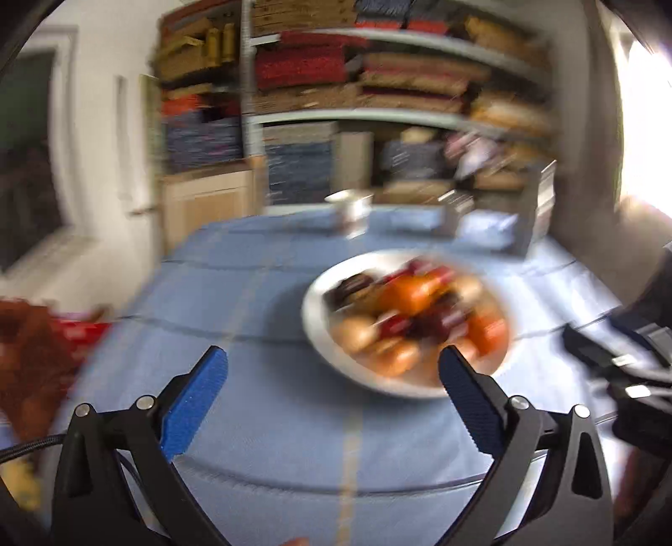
Determine whether the surface at x=400, y=447 is located at a distance greater than 8 centimetres from the camera. Answer yes or no.

Yes

Determine whether the surface at x=211, y=288 is located at a distance greater than 20 centimetres from the camera. Answer yes or no.

Yes

Determine whether the surface at x=260, y=92 is located at a distance greater than 160 centimetres from the camera. Answer yes or no.

No

Determine whether the surface at x=539, y=384 is located at a distance greater than 9 centimetres from the camera. Answer yes or no.

Yes

